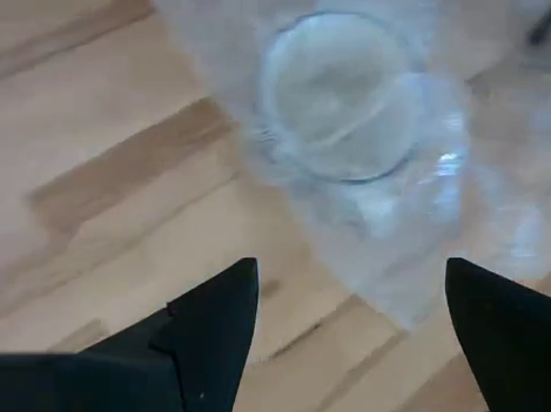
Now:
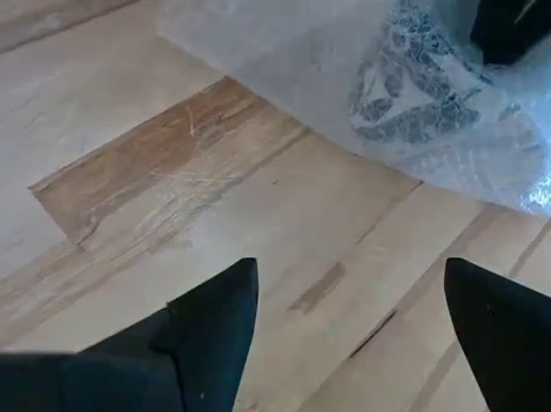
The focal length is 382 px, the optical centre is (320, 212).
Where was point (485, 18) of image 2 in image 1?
moved
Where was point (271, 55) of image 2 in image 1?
[245, 79]
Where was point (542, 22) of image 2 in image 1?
moved
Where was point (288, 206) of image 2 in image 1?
[241, 222]
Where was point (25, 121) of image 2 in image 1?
[26, 136]
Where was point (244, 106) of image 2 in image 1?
[213, 128]
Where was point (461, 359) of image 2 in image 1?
[376, 368]
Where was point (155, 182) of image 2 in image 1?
[128, 194]
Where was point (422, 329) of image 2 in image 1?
[345, 339]
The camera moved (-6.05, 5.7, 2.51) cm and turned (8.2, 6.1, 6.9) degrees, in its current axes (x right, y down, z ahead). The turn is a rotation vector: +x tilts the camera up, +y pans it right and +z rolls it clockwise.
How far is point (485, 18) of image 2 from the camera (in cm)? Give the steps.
Same point in image 1: it moved, so can't triangulate
Depth by eye: about 16.7 cm
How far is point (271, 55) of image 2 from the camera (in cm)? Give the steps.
Same point in image 1: (245, 79)
Lens distortion: small
Without the rotation = (245, 79) rotated by (-8.2, -6.1, -6.9) degrees = (193, 147)
Disparity in y = 147 - 55 = 92 px
Pixels from centre = 147 - 212 = -65 px
Depth = (focal length * move down - pixels from centre * move ahead) / disparity = (382 * 5.7 - (-65) * 2.51) / 92 = (2177.4 - (-163.15)) / 92 = 2340.55 / 92 = 25.4 cm
